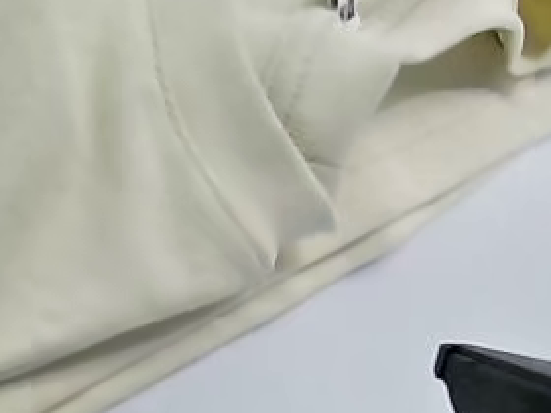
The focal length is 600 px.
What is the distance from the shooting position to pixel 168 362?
11.9 centimetres

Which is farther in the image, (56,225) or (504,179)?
(504,179)

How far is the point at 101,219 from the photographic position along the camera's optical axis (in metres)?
0.11

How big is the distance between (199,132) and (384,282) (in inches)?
2.80

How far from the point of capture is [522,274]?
0.21 m

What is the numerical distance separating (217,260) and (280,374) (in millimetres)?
34

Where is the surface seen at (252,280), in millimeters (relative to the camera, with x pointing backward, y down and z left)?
(-130, 16, 5)

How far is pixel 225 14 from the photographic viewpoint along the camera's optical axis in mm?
132

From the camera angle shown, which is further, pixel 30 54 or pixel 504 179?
pixel 504 179

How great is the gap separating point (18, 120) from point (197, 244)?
0.135 ft

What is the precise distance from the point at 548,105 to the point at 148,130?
16.5cm

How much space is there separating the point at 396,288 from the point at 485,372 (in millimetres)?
77

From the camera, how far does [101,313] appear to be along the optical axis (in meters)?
0.11

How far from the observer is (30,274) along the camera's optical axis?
100 millimetres

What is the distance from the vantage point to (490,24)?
0.649 feet

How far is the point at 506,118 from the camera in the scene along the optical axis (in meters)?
0.22

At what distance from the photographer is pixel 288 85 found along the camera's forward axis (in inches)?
5.47

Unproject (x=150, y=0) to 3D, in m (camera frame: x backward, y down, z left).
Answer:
(-0.125, -0.040, 0.025)

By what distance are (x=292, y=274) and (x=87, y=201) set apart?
0.06 meters

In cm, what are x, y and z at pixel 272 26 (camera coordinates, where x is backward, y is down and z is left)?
(-14.2, -3.8, 0.2)
